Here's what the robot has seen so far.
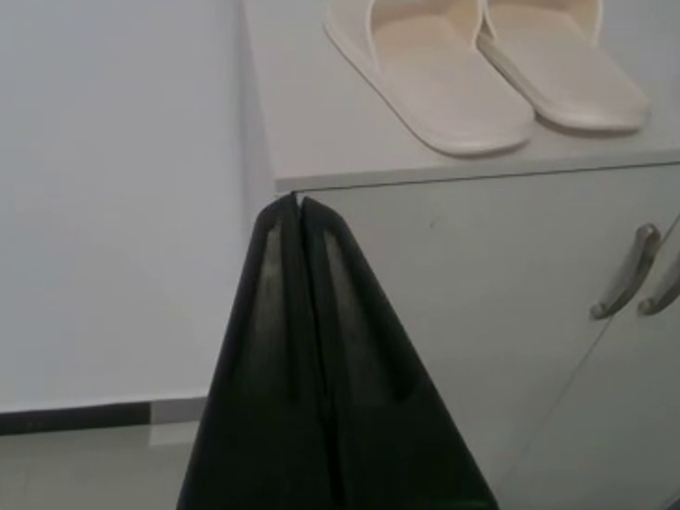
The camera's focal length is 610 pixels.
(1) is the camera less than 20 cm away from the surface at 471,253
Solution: no
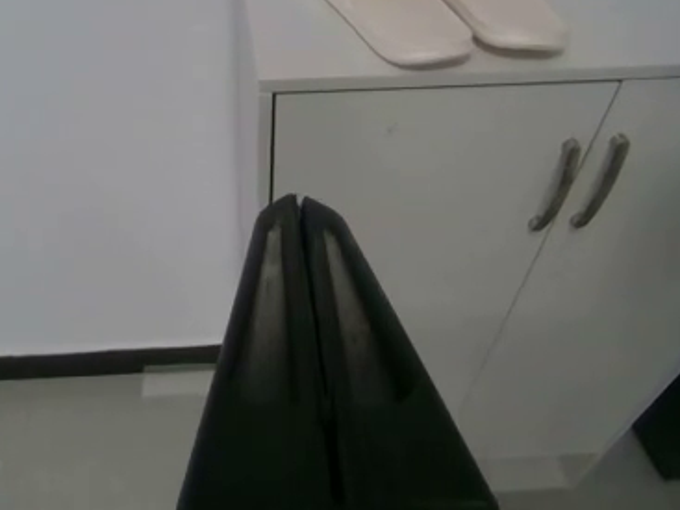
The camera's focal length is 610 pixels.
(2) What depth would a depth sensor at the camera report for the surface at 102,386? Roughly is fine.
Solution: approx. 107 cm
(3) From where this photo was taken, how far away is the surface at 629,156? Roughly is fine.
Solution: approx. 54 cm
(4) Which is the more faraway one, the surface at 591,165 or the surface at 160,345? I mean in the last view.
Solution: the surface at 160,345
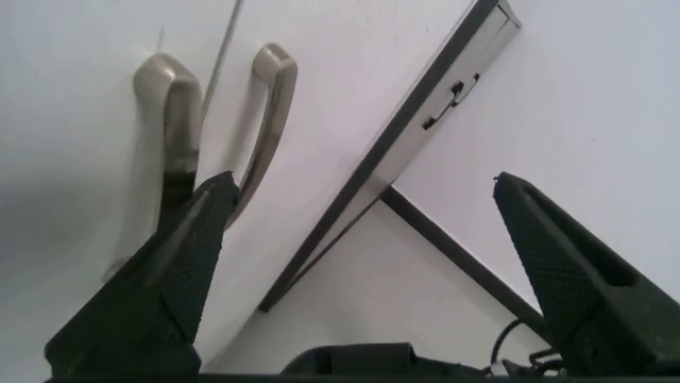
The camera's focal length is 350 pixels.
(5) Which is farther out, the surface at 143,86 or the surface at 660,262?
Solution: the surface at 660,262
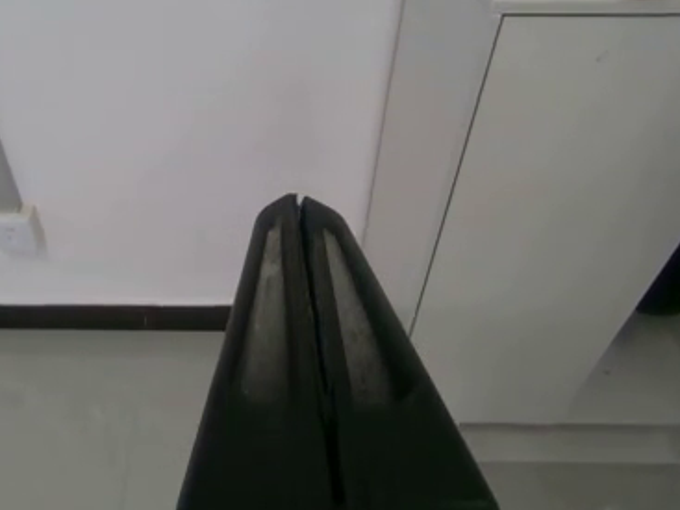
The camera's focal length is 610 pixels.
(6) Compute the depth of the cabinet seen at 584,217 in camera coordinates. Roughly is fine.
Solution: approx. 66 cm
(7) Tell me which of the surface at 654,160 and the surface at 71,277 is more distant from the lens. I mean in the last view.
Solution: the surface at 71,277
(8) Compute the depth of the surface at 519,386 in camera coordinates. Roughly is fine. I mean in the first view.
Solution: approx. 57 cm
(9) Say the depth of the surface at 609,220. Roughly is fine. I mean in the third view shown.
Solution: approx. 85 cm
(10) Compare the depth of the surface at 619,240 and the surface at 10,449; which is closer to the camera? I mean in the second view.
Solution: the surface at 619,240
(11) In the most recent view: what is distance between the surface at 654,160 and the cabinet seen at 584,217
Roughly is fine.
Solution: approx. 8 cm
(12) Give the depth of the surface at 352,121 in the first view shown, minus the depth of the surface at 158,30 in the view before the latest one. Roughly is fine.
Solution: 27 cm
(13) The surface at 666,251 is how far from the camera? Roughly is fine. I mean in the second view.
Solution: approx. 64 cm
